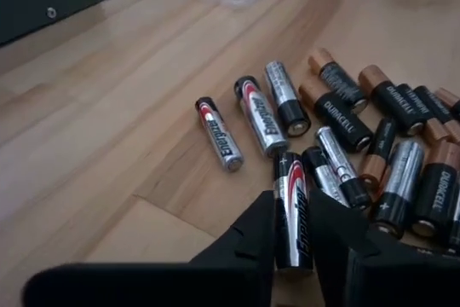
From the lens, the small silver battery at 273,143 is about 12.3cm away.
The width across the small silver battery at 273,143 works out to 1.2cm.
